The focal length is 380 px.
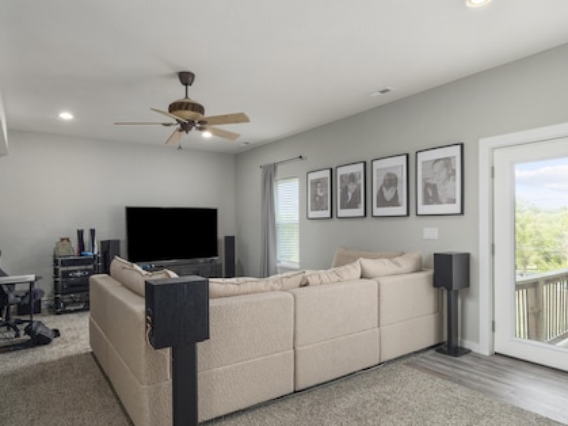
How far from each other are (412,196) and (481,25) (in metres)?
1.86

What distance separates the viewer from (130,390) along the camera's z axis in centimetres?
213

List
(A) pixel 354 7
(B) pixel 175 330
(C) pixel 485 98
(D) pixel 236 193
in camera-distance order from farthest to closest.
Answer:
(D) pixel 236 193
(C) pixel 485 98
(A) pixel 354 7
(B) pixel 175 330

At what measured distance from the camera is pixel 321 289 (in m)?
2.80

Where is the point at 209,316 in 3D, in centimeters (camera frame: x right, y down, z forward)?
(-44, 61, 215)

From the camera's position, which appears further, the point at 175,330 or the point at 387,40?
the point at 387,40

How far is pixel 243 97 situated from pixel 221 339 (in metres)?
2.78

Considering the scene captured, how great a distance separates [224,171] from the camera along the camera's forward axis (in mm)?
7267

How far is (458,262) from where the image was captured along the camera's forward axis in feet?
11.7

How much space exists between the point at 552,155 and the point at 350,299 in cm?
205

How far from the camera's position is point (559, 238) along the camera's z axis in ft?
10.6

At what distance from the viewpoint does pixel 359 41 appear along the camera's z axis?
9.76 ft

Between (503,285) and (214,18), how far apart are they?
10.9 feet

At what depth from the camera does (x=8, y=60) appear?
3.07 meters

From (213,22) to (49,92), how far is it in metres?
2.31

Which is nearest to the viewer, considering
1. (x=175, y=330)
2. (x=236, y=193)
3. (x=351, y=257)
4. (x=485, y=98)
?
(x=175, y=330)

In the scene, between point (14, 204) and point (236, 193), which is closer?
point (14, 204)

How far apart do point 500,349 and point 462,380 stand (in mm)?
847

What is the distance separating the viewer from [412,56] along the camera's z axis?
3.27 metres

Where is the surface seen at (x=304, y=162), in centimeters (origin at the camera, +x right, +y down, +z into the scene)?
(29, -77, 580)

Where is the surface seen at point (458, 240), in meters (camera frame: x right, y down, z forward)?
(1.72, 0.28, 3.81)

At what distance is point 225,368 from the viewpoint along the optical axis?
2.27m

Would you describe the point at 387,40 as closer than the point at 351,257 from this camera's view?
Yes
